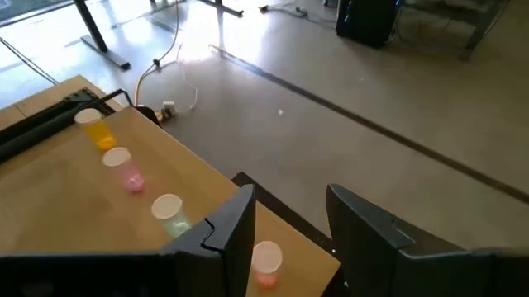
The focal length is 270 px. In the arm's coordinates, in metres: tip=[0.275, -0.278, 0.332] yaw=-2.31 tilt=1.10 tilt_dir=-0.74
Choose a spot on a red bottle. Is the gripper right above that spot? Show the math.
Red bottle: at (266, 263)
Spot straight below the gripper: below the image
Offset right in the image ~ -0.014 m
Offset up in the image ~ 0.020 m
Image right, in the arm's axes = (cos(yaw), sin(yaw)) = (cos(-2.31), sin(-2.31)) = (-0.674, -0.739)
Image up, in the arm's axes = (-sin(yaw), cos(yaw)) = (0.739, -0.674)
Move = offset right * image right + offset up * image up = -0.014 * (-0.674, -0.739) + 0.020 * (0.739, -0.674) = (0.024, -0.003) m
Goal = tip + move = (0.275, -0.278) + (0.024, -0.003) = (0.299, -0.281) m
Length of the move = sqrt(0.024**2 + (-0.003)**2) = 0.024 m
Lined up (within 0.02 m)? 0.024 >= 0.02, so no
